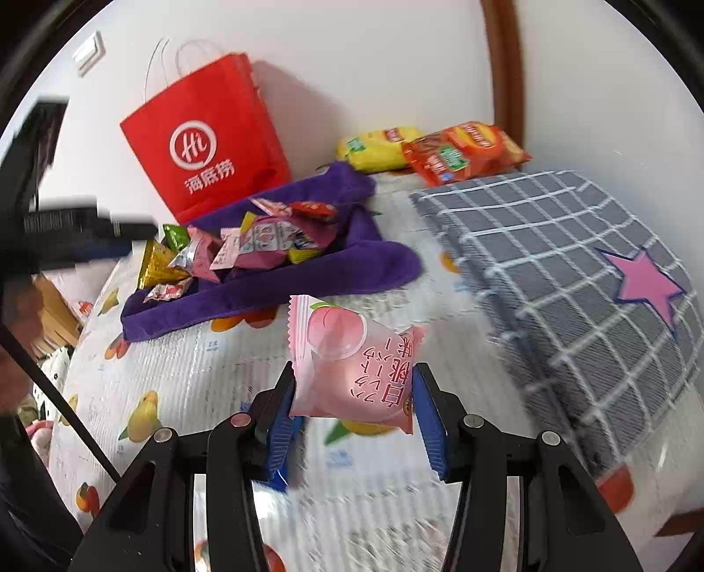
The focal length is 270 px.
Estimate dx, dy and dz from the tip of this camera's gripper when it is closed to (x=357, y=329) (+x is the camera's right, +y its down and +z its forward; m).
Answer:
(-0.001, -0.025, -0.020)

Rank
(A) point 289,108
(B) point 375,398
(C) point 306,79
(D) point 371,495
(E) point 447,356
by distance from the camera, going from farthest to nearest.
1. (A) point 289,108
2. (C) point 306,79
3. (E) point 447,356
4. (D) point 371,495
5. (B) point 375,398

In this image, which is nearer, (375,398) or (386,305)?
(375,398)

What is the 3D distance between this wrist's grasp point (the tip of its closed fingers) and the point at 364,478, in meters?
0.075

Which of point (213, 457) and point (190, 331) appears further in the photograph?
point (190, 331)

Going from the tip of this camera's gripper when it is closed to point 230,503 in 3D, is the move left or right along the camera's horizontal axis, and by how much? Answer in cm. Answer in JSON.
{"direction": "left", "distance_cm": 3.0}

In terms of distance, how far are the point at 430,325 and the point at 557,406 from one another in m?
0.117

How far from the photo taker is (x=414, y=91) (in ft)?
1.337

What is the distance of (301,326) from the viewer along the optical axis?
0.109 metres

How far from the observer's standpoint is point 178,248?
0.331m

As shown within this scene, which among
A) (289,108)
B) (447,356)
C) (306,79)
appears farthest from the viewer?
(289,108)

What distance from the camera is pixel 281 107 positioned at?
1.307 ft

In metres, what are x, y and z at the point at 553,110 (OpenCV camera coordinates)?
(0.358, -0.346, 0.303)

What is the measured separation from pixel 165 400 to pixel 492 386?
0.956 ft

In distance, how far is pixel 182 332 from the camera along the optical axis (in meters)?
0.265

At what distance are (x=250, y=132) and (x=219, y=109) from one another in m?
0.065

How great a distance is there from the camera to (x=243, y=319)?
0.840 feet

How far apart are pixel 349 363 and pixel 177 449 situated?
0.071m

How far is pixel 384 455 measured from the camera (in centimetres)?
15.1

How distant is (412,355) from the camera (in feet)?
0.370

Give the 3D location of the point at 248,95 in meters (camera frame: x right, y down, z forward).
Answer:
(-0.160, -0.300, 0.291)

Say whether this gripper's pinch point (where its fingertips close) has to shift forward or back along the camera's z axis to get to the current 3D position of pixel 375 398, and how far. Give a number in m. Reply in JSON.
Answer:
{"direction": "back", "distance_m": 0.024}

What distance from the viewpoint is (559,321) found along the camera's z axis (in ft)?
0.483

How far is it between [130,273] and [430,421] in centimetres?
61.3

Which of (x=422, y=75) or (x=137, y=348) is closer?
(x=137, y=348)

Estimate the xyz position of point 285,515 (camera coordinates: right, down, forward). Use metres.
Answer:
(-0.047, 0.140, 0.131)

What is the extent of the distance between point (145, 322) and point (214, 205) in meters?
0.250
